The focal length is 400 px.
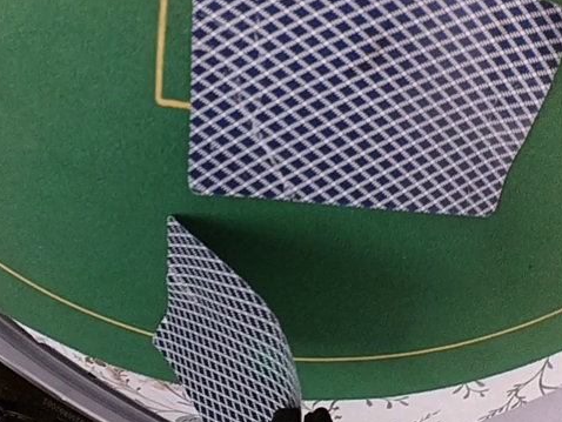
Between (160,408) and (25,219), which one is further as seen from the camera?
(160,408)

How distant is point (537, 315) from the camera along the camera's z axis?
13.7 cm

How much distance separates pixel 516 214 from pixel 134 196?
0.115m

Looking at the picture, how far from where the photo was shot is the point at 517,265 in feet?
0.397

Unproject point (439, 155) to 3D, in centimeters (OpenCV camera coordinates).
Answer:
(4.1, -1.5, 9.8)

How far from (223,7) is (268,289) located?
0.288 ft

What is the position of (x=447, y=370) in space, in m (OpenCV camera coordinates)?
(0.074, 0.072, 0.160)

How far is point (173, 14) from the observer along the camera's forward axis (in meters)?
0.082

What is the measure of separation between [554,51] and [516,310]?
0.101 m

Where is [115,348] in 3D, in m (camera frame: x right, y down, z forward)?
(-0.073, 0.059, 0.158)

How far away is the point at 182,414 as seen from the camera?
19.5cm

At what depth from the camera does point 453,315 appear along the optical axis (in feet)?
0.449

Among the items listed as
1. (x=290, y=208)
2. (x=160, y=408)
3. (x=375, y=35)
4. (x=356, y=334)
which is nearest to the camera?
(x=375, y=35)

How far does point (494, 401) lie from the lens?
0.184 meters

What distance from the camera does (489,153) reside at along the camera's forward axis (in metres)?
0.097

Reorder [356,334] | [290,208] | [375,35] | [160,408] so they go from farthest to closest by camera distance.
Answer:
[160,408] → [356,334] → [290,208] → [375,35]

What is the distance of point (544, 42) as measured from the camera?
77 mm

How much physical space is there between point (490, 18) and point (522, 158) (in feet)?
0.135

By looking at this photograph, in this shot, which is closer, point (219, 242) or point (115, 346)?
point (219, 242)

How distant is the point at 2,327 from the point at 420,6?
0.246 meters

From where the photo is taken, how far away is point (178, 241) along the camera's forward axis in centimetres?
11.6

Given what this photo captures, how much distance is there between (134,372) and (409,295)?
0.128 m

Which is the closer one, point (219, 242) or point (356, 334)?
point (219, 242)
